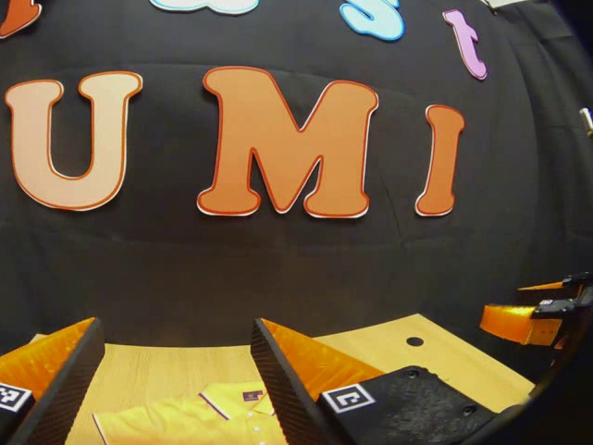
Between the spot at (344, 382) and the spot at (288, 224), the one that comes first in depth is the spot at (344, 382).
Between the spot at (98, 43) and the spot at (43, 235), the one that comes first in depth is the spot at (98, 43).
The camera is separated from the wooden table at (151, 371) by 20.9 inches.
Looking through the camera, the spot at (159, 131) is about 19.7 inches away.
Along the camera's viewing axis, the spot at (226, 117) is 20.5 inches out.
The distance separating the wooden table at (151, 371) and the spot at (159, 131) is roughly 23.3 inches.
